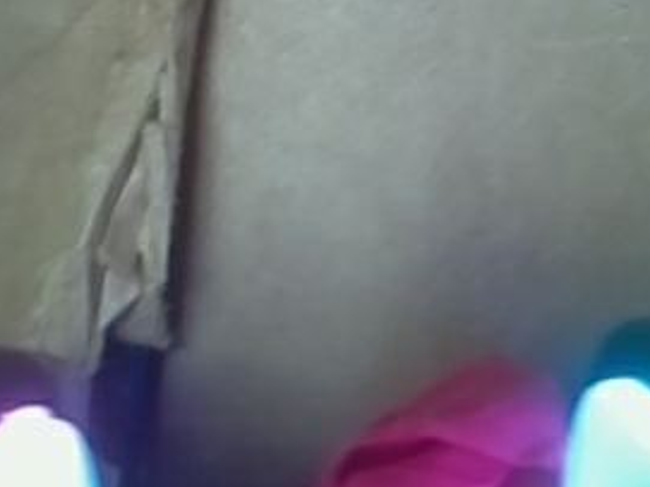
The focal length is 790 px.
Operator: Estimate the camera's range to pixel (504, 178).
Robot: 0.084 m
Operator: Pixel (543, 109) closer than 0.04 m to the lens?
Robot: No
